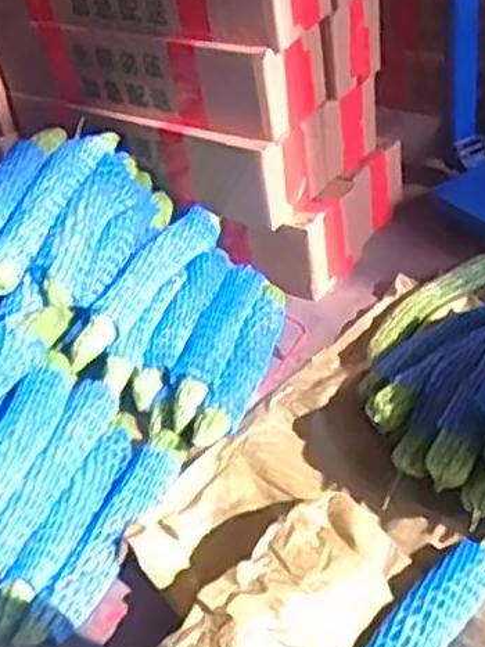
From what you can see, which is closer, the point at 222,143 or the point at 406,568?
the point at 406,568

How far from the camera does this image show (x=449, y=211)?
1.303 m

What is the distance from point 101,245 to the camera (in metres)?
1.170

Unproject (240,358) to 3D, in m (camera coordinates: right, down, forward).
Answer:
(-0.002, 0.045, 1.154)

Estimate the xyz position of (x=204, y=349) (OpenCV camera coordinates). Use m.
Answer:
(-0.048, 0.034, 1.138)

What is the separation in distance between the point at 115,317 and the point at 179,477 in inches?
8.72

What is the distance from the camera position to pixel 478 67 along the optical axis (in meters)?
1.515

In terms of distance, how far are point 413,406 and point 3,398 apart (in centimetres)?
46.9

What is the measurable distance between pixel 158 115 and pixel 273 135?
186mm

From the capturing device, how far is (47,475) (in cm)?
99.4

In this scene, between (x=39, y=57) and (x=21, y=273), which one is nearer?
(x=21, y=273)

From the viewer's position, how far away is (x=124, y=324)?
112.6 centimetres

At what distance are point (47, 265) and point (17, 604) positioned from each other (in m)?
0.411

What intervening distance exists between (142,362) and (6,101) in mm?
579

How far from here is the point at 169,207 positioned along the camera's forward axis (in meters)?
1.300

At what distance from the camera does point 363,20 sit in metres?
1.250

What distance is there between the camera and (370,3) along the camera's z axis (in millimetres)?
1253

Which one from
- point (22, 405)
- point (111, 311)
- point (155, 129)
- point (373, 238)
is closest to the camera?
point (22, 405)

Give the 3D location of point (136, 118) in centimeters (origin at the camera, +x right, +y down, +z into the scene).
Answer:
(-15.3, -29.9, 129.2)

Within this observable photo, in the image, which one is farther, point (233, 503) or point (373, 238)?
point (373, 238)

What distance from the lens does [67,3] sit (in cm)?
127.8

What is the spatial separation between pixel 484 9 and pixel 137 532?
1029 millimetres

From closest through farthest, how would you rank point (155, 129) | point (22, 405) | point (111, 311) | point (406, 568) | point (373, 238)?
point (406, 568)
point (22, 405)
point (111, 311)
point (155, 129)
point (373, 238)
